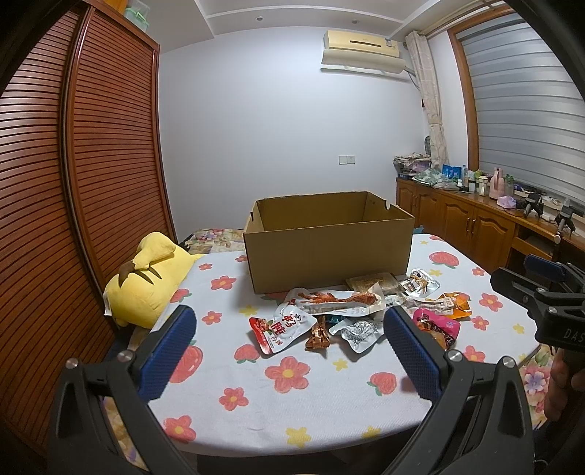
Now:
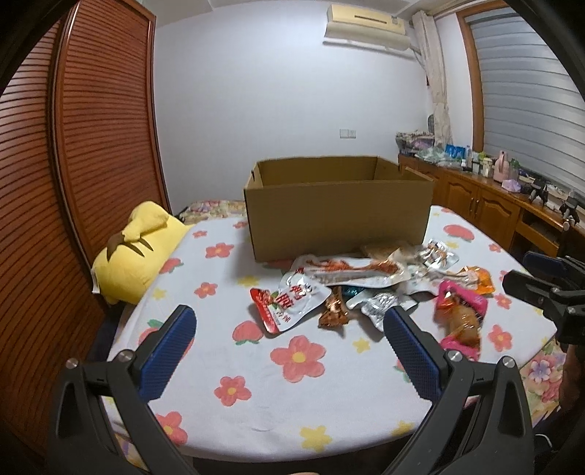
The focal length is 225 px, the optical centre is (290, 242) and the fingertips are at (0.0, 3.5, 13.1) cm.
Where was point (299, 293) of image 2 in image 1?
[290, 322]
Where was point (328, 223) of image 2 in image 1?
[317, 260]
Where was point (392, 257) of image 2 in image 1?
[372, 289]
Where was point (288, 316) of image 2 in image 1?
[280, 340]
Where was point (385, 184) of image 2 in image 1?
[370, 224]
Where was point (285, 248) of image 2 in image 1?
[281, 281]
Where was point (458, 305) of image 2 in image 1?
[430, 330]
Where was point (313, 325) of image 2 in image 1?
[301, 348]
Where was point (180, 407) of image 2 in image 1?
[189, 411]
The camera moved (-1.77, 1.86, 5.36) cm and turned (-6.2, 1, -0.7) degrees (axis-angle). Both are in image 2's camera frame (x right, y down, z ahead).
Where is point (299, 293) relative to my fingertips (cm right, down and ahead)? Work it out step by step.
In image 1: (290, 322)
Lens distortion: small
With the camera's turn undone = (290, 322) rotated by (6.2, -1, 0.7) degrees = (285, 295)
Parallax in x = 285 - 299 = -14 px
Pixels from centre = 285 - 290 = -5 px
Depth = (focal length × move right - pixels from centre × move ahead) / parallax = (225 × (-1.77) - (-5) × 5.36) / (-14) = (-398.25 - (-26.8)) / (-14) = -371.45 / (-14) = 26.5 cm
Right of the camera ≈ 1.1 cm
Down from the camera ≈ 6.2 cm
From the fingertips = (right, down, depth) - fingertips = (1.1, 6.2, 26.5) - (0.0, 3.5, 13.1) = (1.1, 2.7, 13.4) cm
Is that point where the fingertips would close? no
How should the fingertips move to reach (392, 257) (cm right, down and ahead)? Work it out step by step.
In image 1: (372, 289)
Lens distortion: too large to triangulate
Depth ≈ 28.3 cm
Right of the camera ≈ 13.9 cm
Down from the camera ≈ 2.1 cm
From the fingertips = (right, down, depth) - fingertips = (13.9, 2.1, 28.3) - (0.0, 3.5, 13.1) = (13.9, -1.4, 15.2) cm
Is that point where the fingertips would close? no
